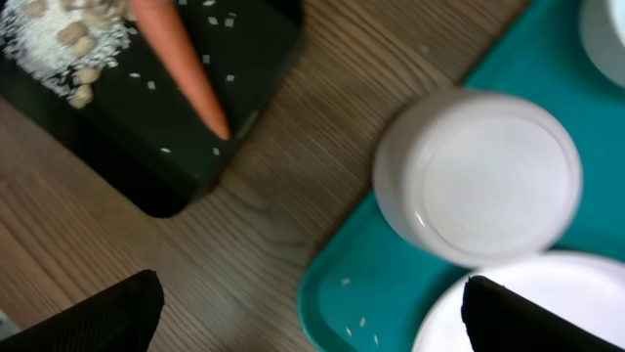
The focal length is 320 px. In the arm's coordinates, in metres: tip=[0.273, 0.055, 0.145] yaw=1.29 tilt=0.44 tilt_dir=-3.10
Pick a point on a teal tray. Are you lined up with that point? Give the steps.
Teal tray: pixel (537, 67)
Where the gripper would land: (340, 212)
Gap right in the picture ≈ 0.132 m
Gap up in the picture ≈ 0.105 m
Picture right, in the arm's axes = (cos(yaw), sin(yaw)) = (cos(1.29), sin(1.29)) = (0.277, 0.961)
Picture up, in the arm's axes = (-sin(yaw), cos(yaw)) = (-0.961, 0.277)
Move = gap right × picture right + gap up × picture up = 0.132 × (0.277, 0.961) + 0.105 × (-0.961, 0.277) = (-0.064, 0.156) m
Target = tip + move = (0.273, 0.055) + (-0.064, 0.156) = (0.209, 0.211) m
Length of the move = √((-0.064)² + 0.156²) = 0.169 m
Lined up (within 0.02 m)? 0.169 ≥ 0.02, so no
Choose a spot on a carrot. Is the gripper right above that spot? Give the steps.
Carrot: pixel (159, 22)
Where the gripper would land: (340, 212)
Gap right in the picture ≈ -0.133 m
Gap up in the picture ≈ 0.140 m
Picture right, in the arm's axes = (cos(yaw), sin(yaw)) = (cos(1.29), sin(1.29)) = (0.277, 0.961)
Picture up, in the arm's axes = (-sin(yaw), cos(yaw)) = (-0.961, 0.277)
Move = gap right × picture right + gap up × picture up = -0.133 × (0.277, 0.961) + 0.140 × (-0.961, 0.277) = (-0.171, -0.089) m
Target = tip + move = (0.273, 0.055) + (-0.171, -0.089) = (0.102, -0.034) m
Length of the move = √((-0.171)² + (-0.089)²) = 0.193 m
Lined up (within 0.02 m)? 0.193 ≥ 0.02, so no
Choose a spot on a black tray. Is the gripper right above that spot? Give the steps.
Black tray: pixel (138, 120)
Where the gripper would land: (340, 212)
Gap right in the picture ≈ -0.172 m
Gap up in the picture ≈ 0.072 m
Picture right, in the arm's axes = (cos(yaw), sin(yaw)) = (cos(1.29), sin(1.29)) = (0.277, 0.961)
Picture up, in the arm's axes = (-sin(yaw), cos(yaw)) = (-0.961, 0.277)
Move = gap right × picture right + gap up × picture up = -0.172 × (0.277, 0.961) + 0.072 × (-0.961, 0.277) = (-0.117, -0.145) m
Target = tip + move = (0.273, 0.055) + (-0.117, -0.145) = (0.156, -0.090) m
Length of the move = √((-0.117)² + (-0.145)²) = 0.186 m
Lined up (within 0.02 m)? 0.186 ≥ 0.02, so no
